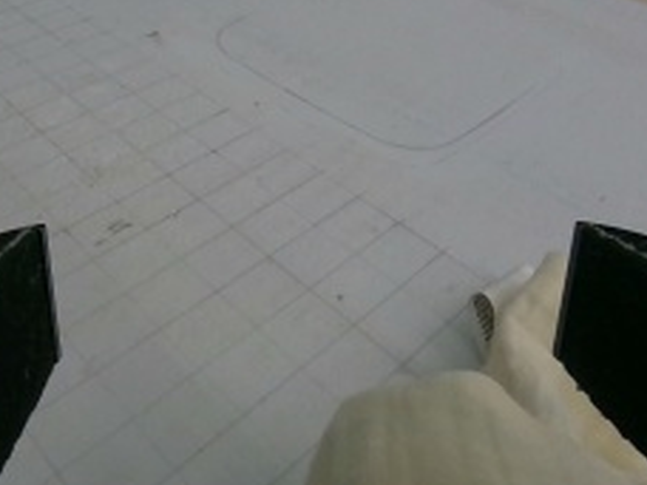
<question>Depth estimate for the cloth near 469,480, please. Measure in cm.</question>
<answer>10.9 cm.</answer>
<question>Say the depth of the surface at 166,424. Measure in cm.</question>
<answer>16.8 cm.</answer>
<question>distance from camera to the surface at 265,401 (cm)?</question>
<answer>17.7 cm.</answer>
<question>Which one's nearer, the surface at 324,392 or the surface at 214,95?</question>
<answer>The surface at 324,392.</answer>
